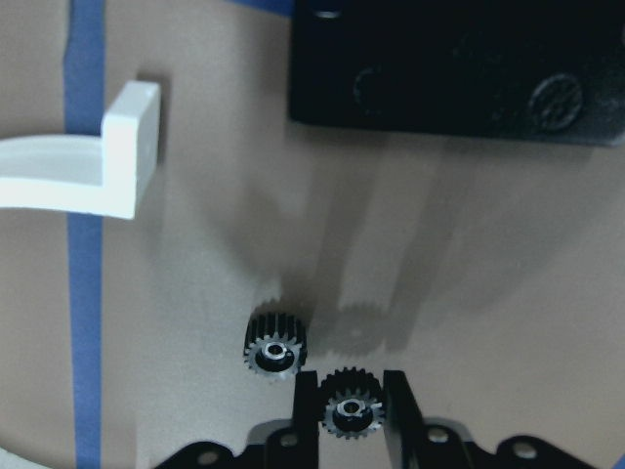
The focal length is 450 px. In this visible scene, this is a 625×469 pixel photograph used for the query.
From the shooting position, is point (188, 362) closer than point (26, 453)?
Yes

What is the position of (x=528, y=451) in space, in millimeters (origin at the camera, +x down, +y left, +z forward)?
(49, -49, 103)

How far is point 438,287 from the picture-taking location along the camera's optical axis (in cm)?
15.4

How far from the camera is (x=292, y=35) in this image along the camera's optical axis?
10.4 cm

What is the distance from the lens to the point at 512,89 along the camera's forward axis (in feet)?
0.358

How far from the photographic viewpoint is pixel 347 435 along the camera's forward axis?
151mm

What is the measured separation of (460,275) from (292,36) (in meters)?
0.093

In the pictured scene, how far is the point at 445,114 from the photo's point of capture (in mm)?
111

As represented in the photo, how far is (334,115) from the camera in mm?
111

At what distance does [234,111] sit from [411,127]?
4.6 centimetres

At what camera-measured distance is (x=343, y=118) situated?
111 millimetres

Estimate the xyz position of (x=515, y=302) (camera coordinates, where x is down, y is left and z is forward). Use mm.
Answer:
(23, -70, 159)

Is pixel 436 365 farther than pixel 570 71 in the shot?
Yes

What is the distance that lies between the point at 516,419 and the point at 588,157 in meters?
0.118

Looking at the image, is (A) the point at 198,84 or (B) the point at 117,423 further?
(B) the point at 117,423

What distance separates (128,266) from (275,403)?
80 mm

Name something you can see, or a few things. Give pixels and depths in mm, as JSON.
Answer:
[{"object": "white arc strip", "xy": [127, 147], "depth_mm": 94}, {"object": "small black bearing gear", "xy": [351, 406], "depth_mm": 151}, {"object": "flat black plate", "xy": [459, 67], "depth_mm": 106}]

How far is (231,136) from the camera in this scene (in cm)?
12.3
